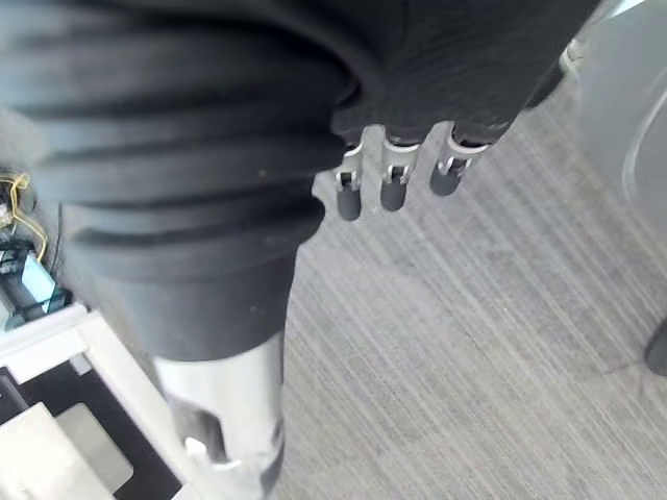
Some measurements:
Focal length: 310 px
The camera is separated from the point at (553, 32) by 6.5 cm.
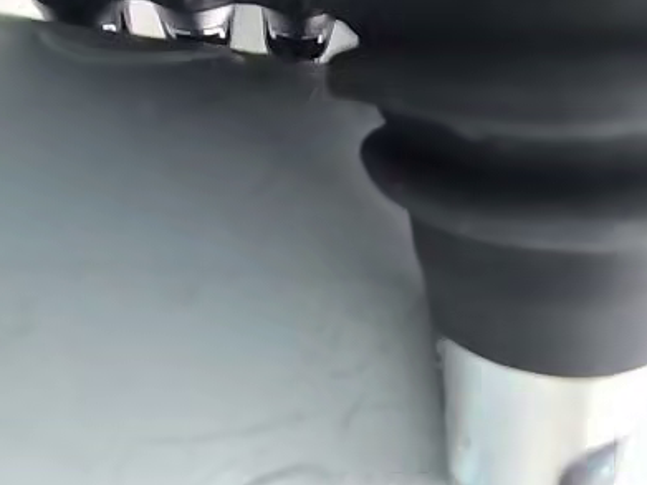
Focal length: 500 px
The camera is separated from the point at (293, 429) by 6.9 cm.
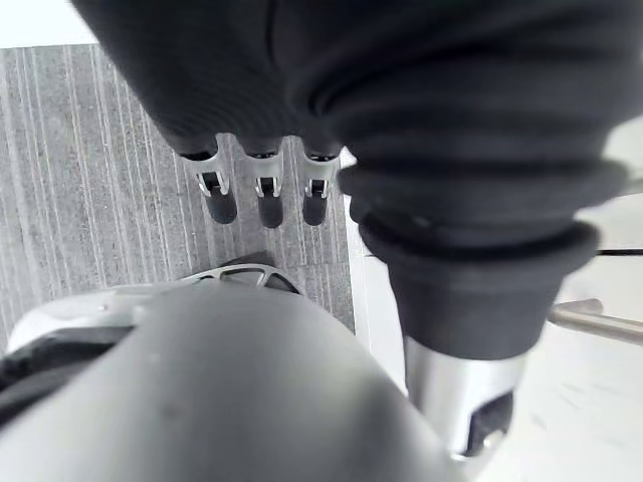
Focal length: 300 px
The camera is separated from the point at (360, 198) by 6.3 cm.
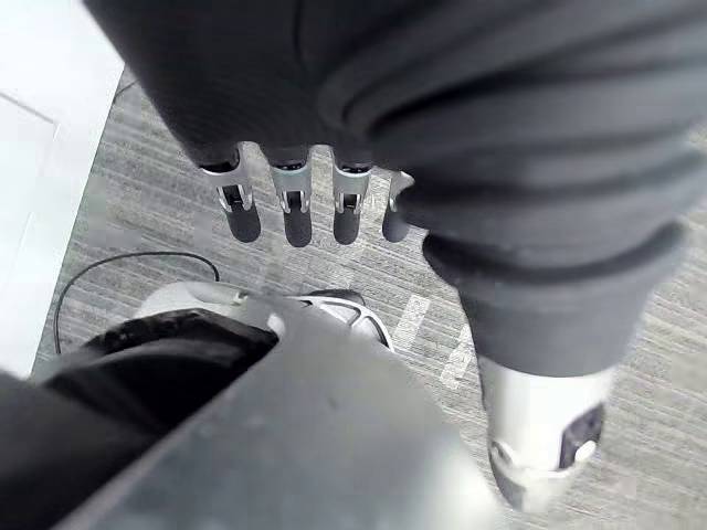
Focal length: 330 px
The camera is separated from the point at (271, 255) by 63.6 cm.
